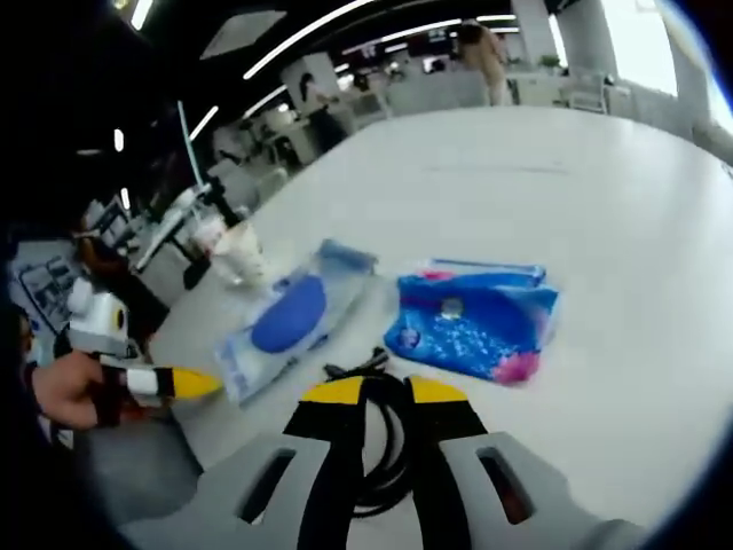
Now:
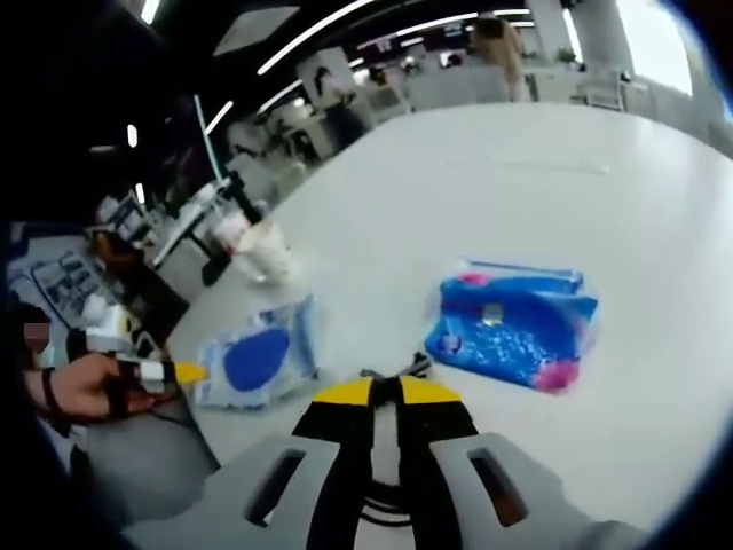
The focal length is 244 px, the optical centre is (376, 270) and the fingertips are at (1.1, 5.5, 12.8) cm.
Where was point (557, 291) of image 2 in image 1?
[519, 285]
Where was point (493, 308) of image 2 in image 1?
[452, 303]
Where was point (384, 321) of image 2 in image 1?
[347, 318]
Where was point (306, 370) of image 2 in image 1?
[274, 368]
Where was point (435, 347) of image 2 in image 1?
[394, 342]
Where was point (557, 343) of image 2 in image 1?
[517, 336]
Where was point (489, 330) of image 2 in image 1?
[448, 324]
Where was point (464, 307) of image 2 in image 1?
[423, 302]
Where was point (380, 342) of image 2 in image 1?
[344, 338]
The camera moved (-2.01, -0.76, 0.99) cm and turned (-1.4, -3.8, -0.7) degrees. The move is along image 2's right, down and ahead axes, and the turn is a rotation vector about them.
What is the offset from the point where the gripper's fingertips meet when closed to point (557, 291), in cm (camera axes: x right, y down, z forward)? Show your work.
In image 1: (519, 285)
Lens distortion: too large to triangulate
Depth ~ 16.3 cm
Right of the camera ~ 15.2 cm
Down from the camera ~ 1.8 cm
Offset = (right, down, depth) - fingertips = (15.2, 1.8, 16.3) - (1.1, 5.5, 12.8) = (14.1, -3.7, 3.5) cm
Between the fingers? no
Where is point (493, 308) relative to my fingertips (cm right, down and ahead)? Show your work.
In image 1: (452, 303)
Lens distortion: too large to triangulate
Depth ~ 17.9 cm
Right of the camera ~ 9.4 cm
Down from the camera ~ 3.1 cm
Offset = (right, down, depth) - fingertips = (9.4, 3.1, 17.9) - (1.1, 5.5, 12.8) = (8.3, -2.4, 5.1) cm
Between the fingers? no
